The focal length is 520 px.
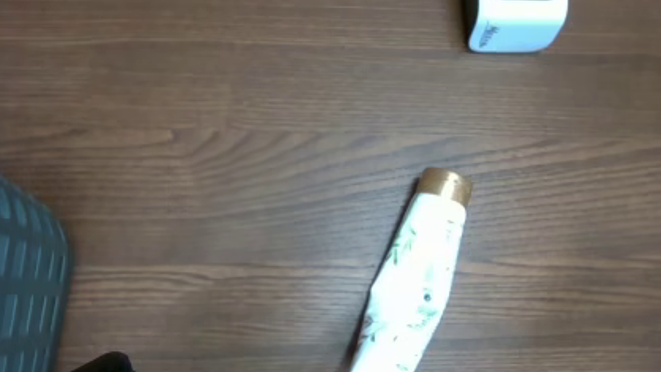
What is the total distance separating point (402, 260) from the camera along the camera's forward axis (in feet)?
1.430

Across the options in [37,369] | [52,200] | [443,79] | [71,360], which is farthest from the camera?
[443,79]

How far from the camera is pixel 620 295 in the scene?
465 mm

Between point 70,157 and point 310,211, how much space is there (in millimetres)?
216

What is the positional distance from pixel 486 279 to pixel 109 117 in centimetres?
37.6

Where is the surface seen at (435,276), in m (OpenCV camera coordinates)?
(0.089, 0.076, 0.424)

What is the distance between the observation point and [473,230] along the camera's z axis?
0.478 meters

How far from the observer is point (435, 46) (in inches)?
20.49

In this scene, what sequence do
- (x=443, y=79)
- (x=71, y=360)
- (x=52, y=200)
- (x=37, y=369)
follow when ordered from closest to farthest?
(x=37, y=369), (x=71, y=360), (x=52, y=200), (x=443, y=79)

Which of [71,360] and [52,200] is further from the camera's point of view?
[52,200]

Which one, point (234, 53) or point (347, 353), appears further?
point (234, 53)

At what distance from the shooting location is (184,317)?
0.456 m

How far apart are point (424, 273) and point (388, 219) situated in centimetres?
7.2

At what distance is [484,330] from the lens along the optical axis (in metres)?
0.457

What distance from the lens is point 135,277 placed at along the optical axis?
18.22 inches

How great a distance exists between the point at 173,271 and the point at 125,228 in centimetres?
5.6

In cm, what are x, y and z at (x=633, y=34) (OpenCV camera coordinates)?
(33.4, -16.9, 53.1)

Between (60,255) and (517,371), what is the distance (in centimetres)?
39.7

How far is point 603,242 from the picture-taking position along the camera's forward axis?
47.7 cm

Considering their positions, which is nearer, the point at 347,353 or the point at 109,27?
the point at 347,353

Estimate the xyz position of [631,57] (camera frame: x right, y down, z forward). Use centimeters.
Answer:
(32.8, -14.1, 52.4)

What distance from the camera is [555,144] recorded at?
1.638 feet

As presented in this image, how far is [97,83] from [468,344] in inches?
16.37
